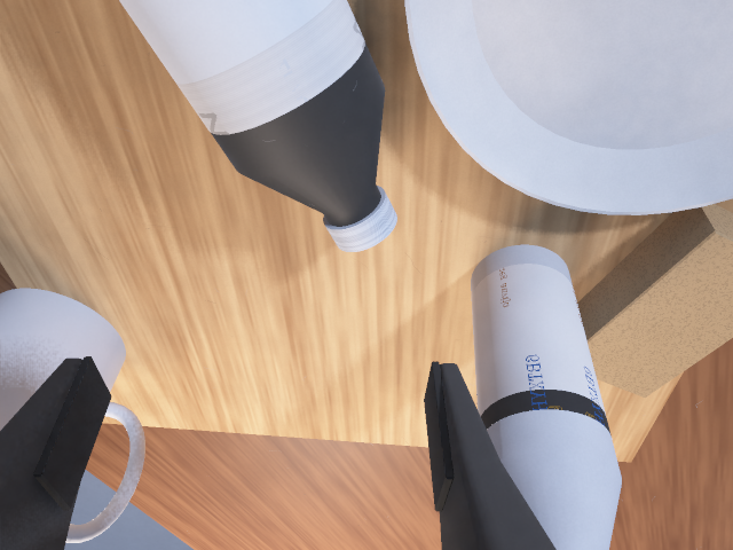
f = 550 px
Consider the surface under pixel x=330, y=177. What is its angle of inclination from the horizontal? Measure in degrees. 34 deg.
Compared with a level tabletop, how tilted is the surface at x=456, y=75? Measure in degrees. 34 deg.
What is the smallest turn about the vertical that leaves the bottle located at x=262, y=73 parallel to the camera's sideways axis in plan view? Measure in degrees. 65 deg.
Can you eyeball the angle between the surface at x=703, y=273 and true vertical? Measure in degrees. 90 deg.
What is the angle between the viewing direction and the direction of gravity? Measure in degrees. 43 deg.
